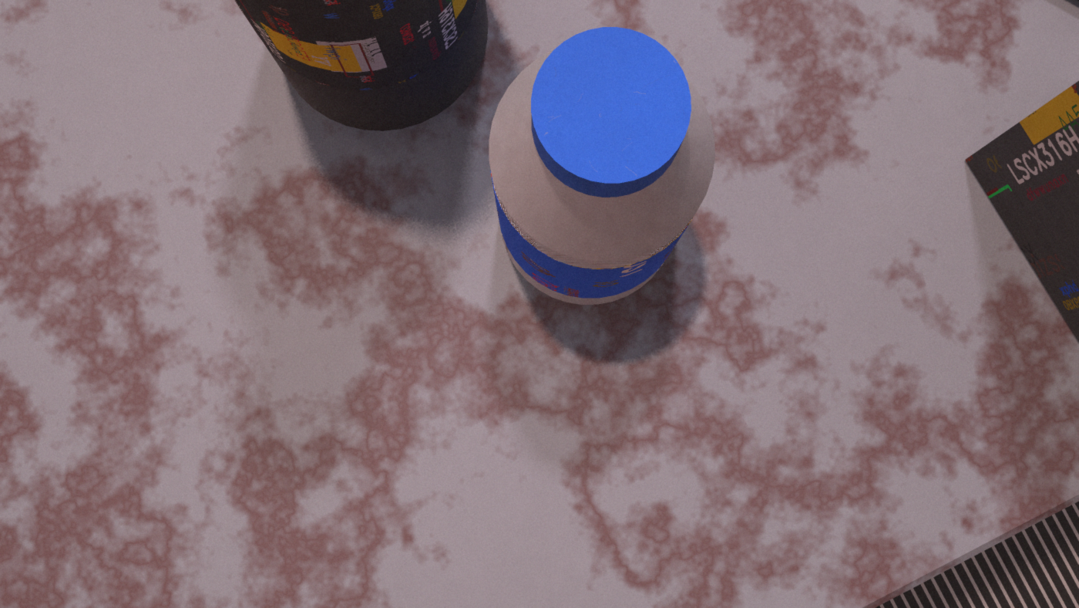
Q1. From where the camera stands, is the bottle at column 599, row 164 or the surface at column 740, row 226 closer? Tell me briefly.
A1. The bottle at column 599, row 164 is nearer.

Q2. the depth at the surface at column 850, row 372 in cm? Tell me briefly.
A2. Estimated at 34.5 cm.

Q3. How much distance lies between the bottle at column 599, row 164 and the surface at column 850, row 372, point to point in cm? Tell me briefly.
A3. They're about 13.8 cm apart.

